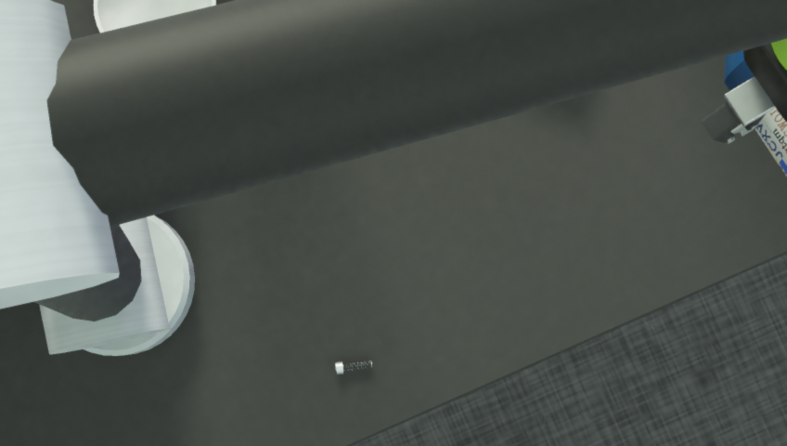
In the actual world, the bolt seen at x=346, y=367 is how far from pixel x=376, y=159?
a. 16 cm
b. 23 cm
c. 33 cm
a
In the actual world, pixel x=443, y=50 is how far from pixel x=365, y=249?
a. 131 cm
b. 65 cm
b
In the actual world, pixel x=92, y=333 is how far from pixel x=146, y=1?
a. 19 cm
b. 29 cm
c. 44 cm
b
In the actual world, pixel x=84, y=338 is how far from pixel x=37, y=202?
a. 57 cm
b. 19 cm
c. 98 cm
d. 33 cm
a
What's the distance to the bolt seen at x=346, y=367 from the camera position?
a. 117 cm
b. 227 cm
a
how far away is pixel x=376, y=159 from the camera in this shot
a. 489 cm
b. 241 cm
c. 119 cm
c
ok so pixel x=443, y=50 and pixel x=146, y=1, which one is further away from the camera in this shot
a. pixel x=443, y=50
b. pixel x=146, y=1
b
